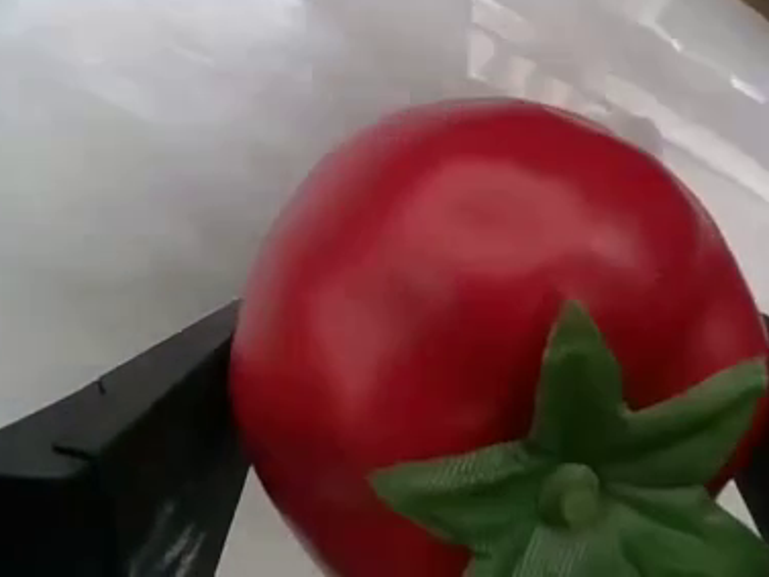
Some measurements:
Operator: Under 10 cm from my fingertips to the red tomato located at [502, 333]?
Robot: Yes
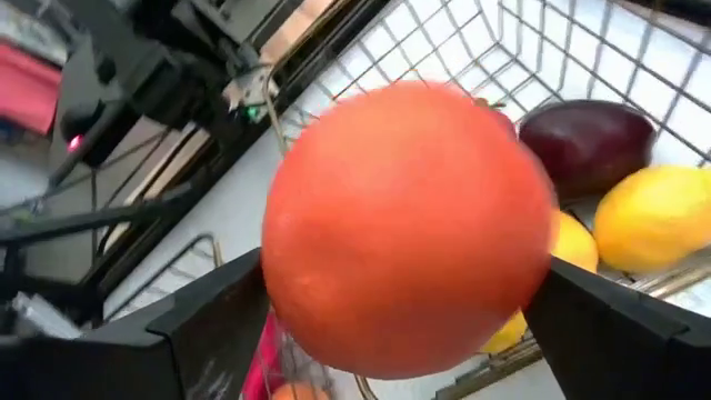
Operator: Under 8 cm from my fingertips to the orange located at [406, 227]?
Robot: Yes
